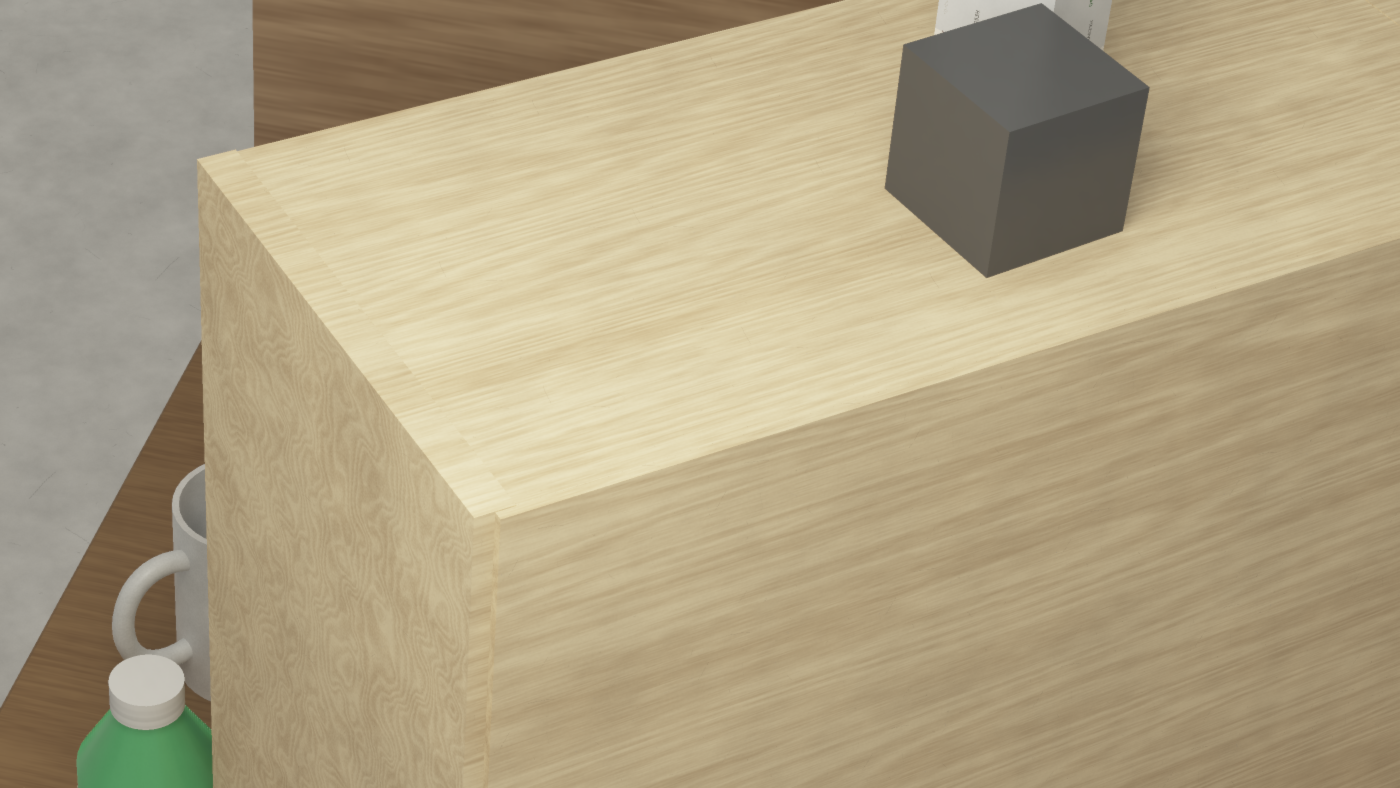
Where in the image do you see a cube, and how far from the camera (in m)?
[1015,138], 1.082 m

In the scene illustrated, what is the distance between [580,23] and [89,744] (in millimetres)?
537

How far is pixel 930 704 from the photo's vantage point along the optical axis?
1.169m

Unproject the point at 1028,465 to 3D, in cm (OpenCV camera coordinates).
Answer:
(11.1, 2.4, 111.8)

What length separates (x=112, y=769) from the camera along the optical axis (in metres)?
1.326

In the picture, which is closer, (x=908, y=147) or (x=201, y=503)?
(x=908, y=147)

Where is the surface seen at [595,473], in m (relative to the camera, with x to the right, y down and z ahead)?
(-0.032, 0.025, 1.019)

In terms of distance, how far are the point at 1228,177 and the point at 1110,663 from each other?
184 millimetres

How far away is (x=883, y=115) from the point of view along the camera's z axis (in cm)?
118.9

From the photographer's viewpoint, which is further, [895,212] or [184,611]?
[184,611]

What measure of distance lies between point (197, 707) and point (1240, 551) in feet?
1.746

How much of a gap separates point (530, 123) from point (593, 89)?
0.033 m

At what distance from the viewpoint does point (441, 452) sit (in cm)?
102.1

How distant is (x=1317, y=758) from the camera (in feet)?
4.355

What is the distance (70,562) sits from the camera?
2603 mm

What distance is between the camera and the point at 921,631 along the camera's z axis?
114.1cm

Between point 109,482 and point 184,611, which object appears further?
point 109,482

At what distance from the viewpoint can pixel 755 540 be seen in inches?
41.99
